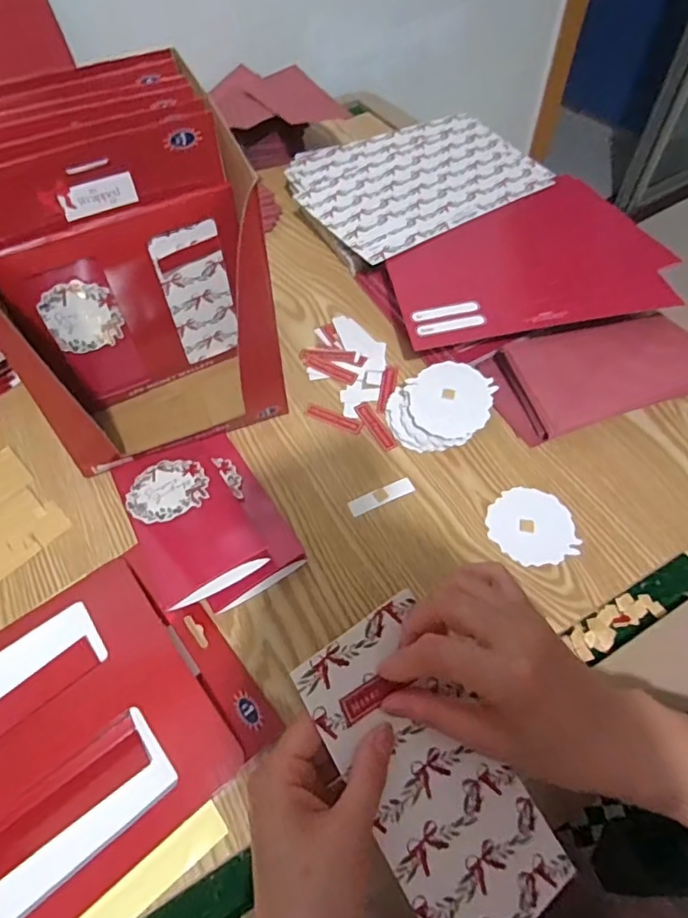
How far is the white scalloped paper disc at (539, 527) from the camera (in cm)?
45.3
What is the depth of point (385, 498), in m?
0.48
